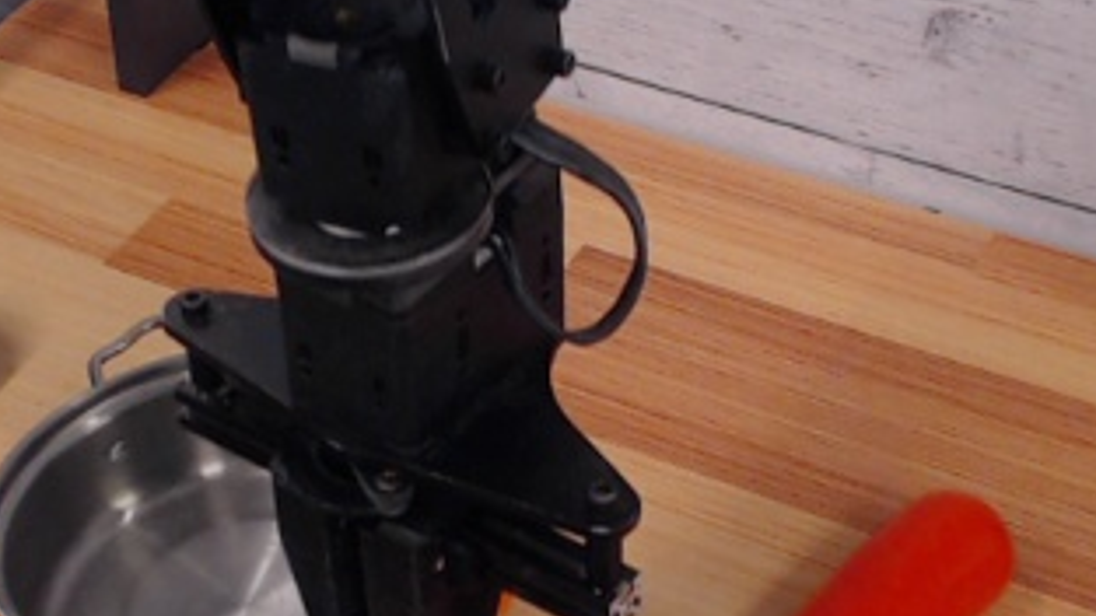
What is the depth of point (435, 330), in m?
0.355
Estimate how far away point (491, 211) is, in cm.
34.9
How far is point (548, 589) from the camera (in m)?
0.375
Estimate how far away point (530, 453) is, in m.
0.366
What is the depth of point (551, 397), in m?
0.377
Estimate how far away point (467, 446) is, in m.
0.368
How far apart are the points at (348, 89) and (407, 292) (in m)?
0.037
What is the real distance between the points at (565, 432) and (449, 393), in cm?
2.1
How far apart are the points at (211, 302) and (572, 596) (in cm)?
9.0
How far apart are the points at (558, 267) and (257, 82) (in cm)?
7.5
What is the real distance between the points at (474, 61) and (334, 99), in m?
0.023
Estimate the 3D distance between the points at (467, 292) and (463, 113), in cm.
4.3
